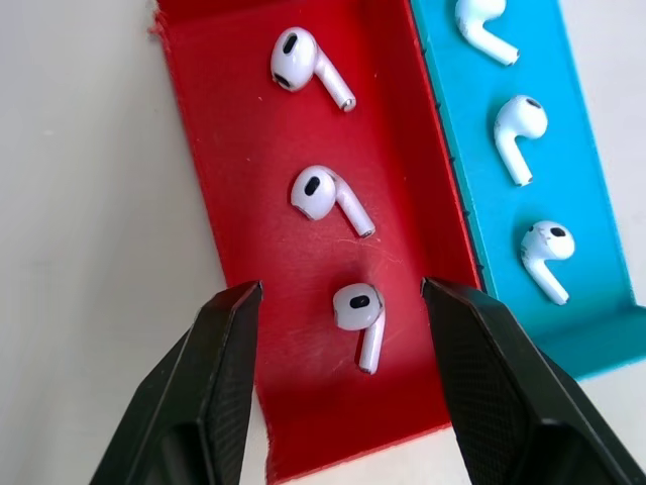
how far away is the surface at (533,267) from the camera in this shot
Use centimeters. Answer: 17.4 cm
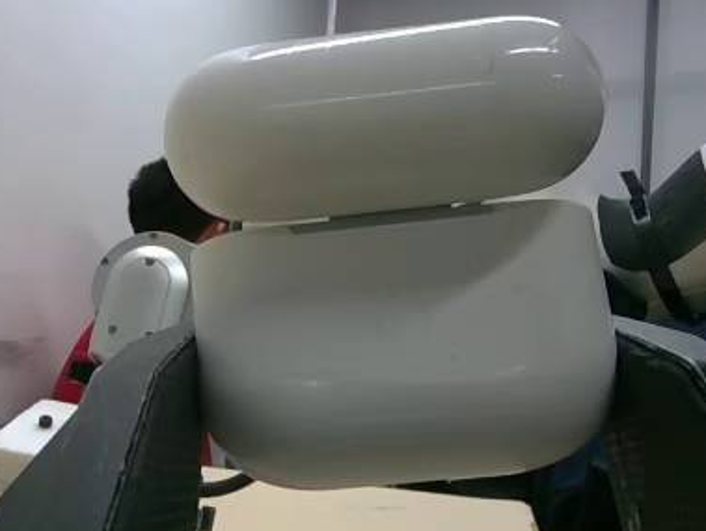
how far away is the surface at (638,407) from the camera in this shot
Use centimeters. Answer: 8.5 cm
